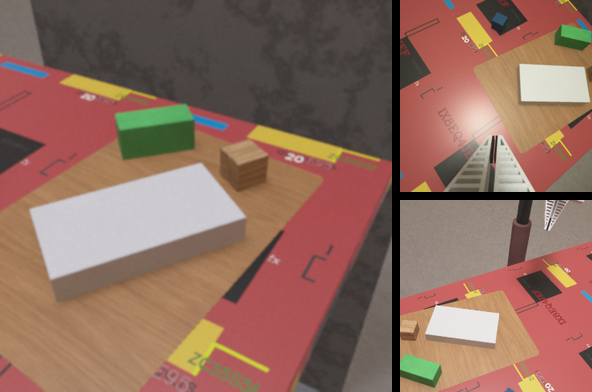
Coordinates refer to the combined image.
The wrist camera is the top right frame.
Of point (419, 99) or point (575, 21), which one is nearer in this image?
point (419, 99)

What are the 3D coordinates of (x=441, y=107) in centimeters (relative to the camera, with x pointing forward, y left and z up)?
(42.9, 14.1, -3.1)

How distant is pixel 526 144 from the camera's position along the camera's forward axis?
42.7 centimetres

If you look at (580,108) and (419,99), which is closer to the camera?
(419,99)

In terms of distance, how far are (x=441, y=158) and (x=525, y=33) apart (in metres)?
0.43

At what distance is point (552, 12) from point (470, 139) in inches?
19.28

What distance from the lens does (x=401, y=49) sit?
1.505 ft

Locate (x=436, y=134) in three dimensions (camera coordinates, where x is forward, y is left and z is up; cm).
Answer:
(41.0, 14.6, -9.6)

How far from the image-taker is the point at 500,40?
502 mm

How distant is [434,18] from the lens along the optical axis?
19.49 inches

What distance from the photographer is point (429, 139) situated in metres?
0.41

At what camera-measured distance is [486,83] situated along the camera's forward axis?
1.507ft

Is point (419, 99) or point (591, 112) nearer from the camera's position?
point (419, 99)

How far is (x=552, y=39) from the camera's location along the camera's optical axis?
524 mm

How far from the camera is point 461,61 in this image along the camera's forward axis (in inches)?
18.45

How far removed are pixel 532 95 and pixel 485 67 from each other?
0.16 m

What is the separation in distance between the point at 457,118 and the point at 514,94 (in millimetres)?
168
